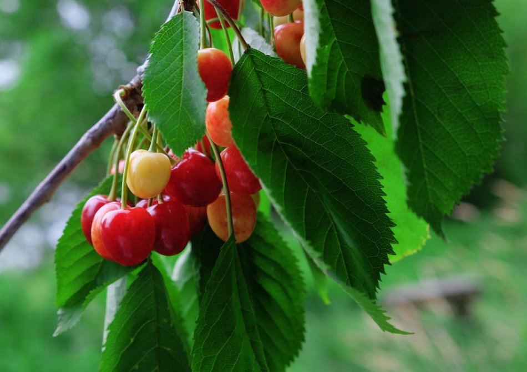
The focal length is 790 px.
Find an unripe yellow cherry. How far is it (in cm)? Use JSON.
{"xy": [147, 173], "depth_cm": 28.7}
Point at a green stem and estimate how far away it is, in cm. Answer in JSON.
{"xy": [224, 185], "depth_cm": 29.4}
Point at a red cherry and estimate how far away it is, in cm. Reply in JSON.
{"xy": [99, 229], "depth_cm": 30.4}
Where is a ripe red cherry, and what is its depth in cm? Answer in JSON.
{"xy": [193, 180], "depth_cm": 29.8}
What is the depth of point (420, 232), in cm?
36.9
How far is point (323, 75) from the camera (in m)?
0.26
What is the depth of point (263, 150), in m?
0.26
